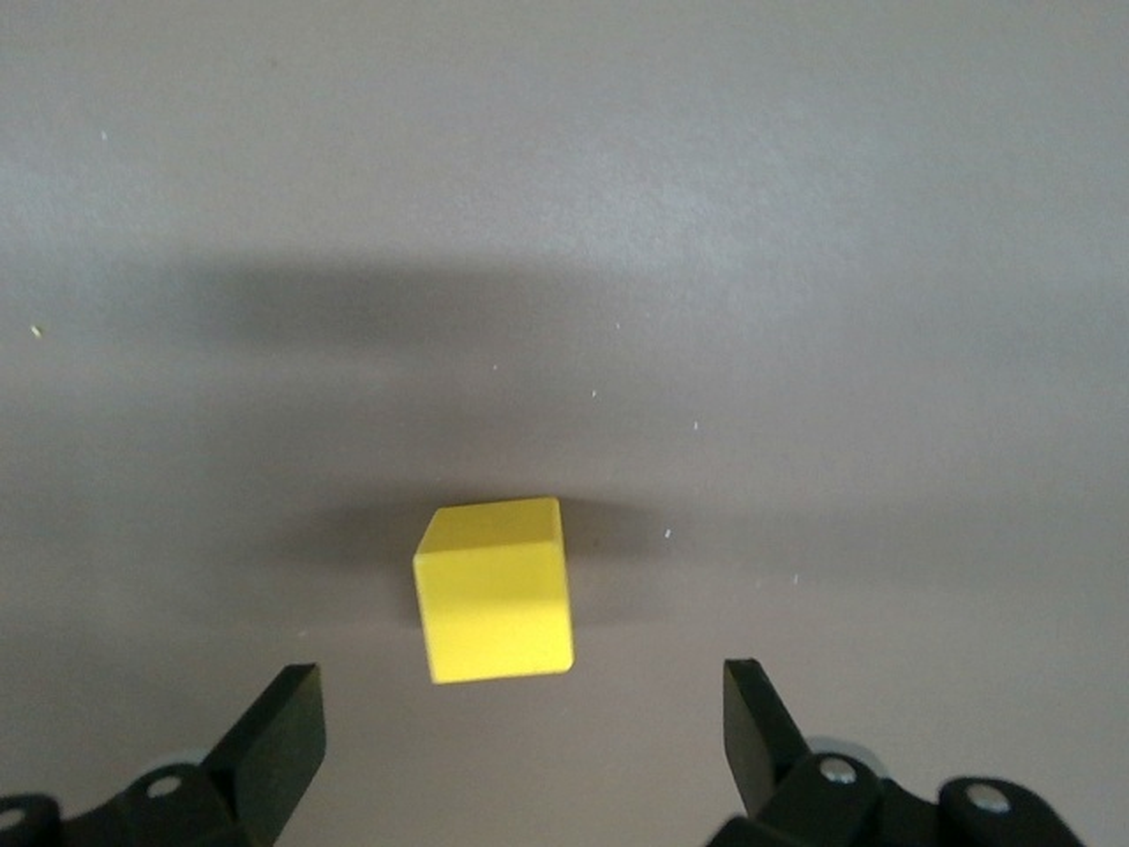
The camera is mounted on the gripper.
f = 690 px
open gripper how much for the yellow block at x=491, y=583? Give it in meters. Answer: 0.049 m
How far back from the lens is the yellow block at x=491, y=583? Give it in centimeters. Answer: 22.5 cm
